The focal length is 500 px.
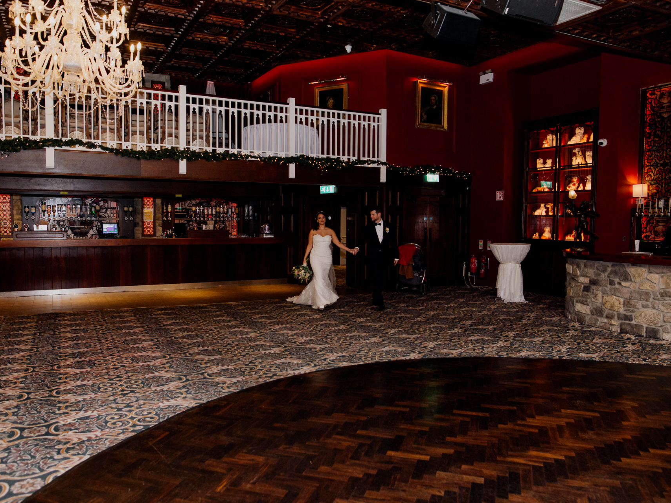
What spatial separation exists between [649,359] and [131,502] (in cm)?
540

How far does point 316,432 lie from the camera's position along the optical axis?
352cm

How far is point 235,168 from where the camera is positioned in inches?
355

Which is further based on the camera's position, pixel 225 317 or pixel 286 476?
pixel 225 317

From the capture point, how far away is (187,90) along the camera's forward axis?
1393 cm

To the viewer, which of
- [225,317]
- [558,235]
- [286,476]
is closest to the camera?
[286,476]

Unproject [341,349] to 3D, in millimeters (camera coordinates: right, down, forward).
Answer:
(68, 1143, 5848)

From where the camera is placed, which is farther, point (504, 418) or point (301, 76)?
point (301, 76)

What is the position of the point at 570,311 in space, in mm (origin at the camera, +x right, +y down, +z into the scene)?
(3581, 907, 7635)

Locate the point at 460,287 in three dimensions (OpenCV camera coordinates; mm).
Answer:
(2876, 819, 11518)

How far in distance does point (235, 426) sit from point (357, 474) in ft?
3.59

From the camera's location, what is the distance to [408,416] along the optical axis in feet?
12.6

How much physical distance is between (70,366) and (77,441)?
197 centimetres

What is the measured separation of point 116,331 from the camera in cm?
667

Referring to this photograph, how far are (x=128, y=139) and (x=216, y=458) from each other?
22.7ft

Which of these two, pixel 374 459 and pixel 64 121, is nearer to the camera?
pixel 374 459

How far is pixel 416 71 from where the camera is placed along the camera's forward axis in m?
11.3

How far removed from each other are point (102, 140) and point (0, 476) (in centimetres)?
644

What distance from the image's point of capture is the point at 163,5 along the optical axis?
29.5ft

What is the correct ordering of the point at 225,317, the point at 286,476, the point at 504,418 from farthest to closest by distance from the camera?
1. the point at 225,317
2. the point at 504,418
3. the point at 286,476

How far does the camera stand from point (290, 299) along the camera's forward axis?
9.31 m

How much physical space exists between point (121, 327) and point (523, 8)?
6.21 metres

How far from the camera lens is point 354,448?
10.7ft
